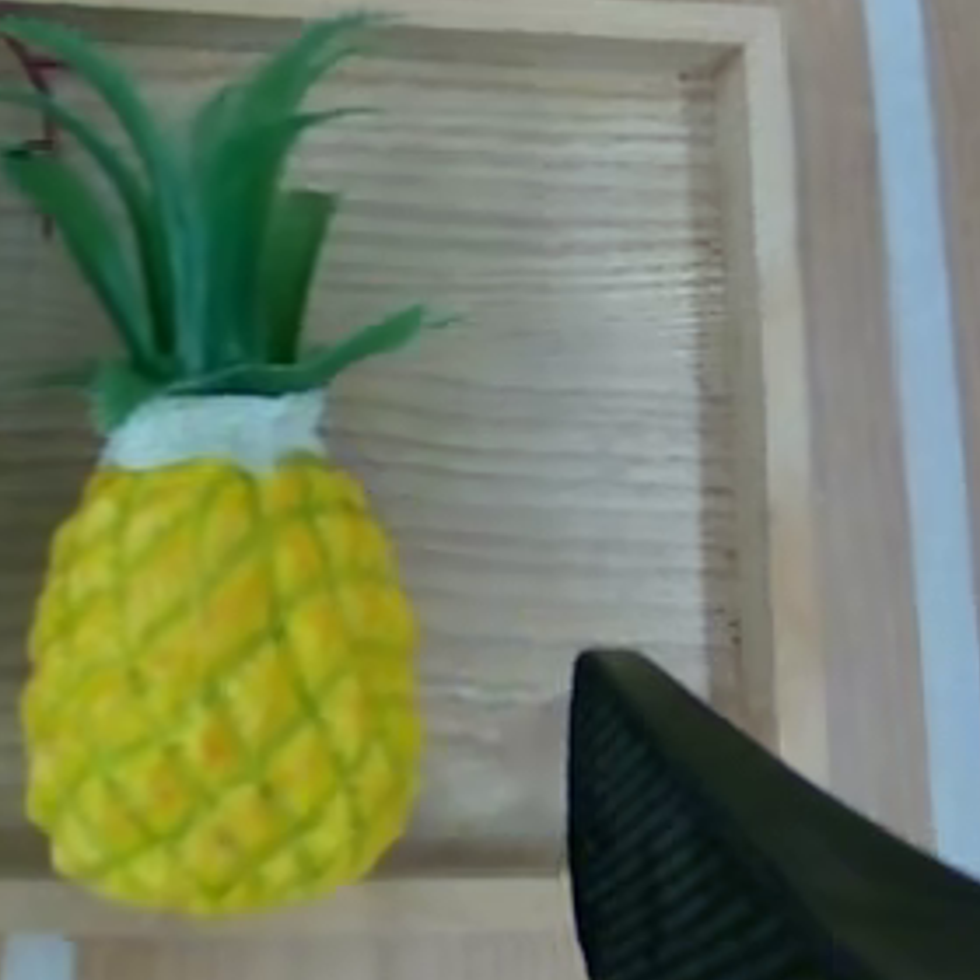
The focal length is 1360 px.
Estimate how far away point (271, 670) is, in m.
0.176
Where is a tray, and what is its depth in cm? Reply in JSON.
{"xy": [565, 176], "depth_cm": 25.5}
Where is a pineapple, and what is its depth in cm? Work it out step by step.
Pixel: (222, 719)
Edges: (207, 102), (239, 910)
Apparent span = √((239 − 207)² + (910 − 102)²) = 809 px
Real span ≈ 10.9 cm
Depth = focal length × real span ÷ apparent span = 1360 × 10.9 ÷ 809 = 18.3 cm
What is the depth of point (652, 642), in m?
0.239
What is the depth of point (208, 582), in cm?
17.8
